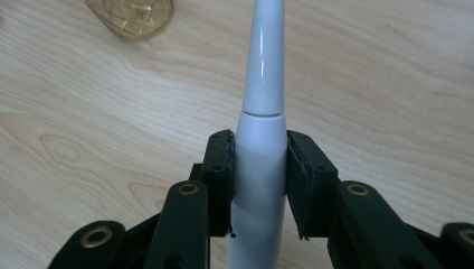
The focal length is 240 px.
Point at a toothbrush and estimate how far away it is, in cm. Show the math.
Pixel: (261, 168)
Edges: (236, 133), (286, 136)
Apparent size = sqrt((286 - 236)**2 + (136 - 133)**2) = 50 px
Physical size ~ 1.9 cm
Distance = focal length * physical size / apparent size = 240 * 1.9 / 50 = 9.1 cm
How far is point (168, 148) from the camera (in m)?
0.201
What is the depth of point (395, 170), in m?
0.180
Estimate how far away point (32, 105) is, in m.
0.225
